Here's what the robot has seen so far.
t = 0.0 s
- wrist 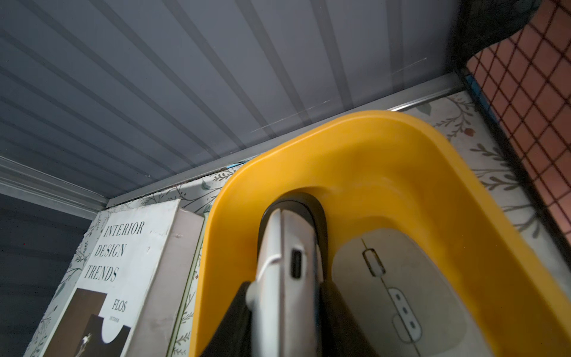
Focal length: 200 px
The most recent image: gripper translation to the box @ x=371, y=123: 0.06 m right, 0.06 m up, 0.07 m forward
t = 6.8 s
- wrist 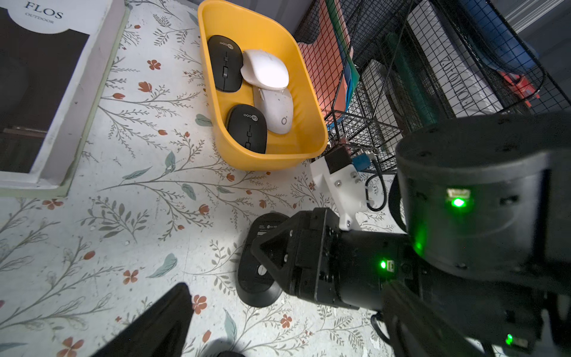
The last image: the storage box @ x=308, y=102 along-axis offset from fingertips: 0.27 m
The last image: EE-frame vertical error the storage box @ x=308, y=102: 0.05 m up
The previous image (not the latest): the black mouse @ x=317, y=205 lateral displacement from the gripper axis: 0.03 m right
